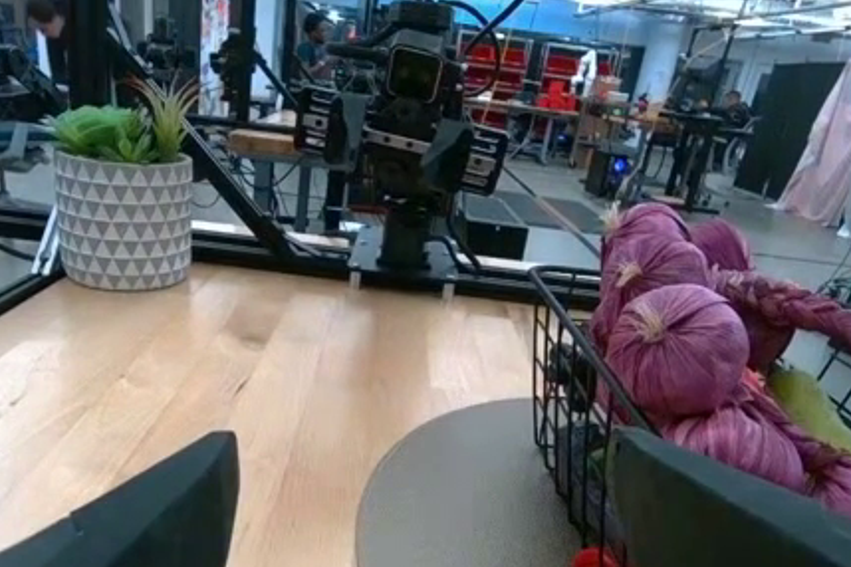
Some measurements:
Question: I need to know whether the basket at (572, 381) is less than 7 inches from the hand's fingertips.
Answer: no

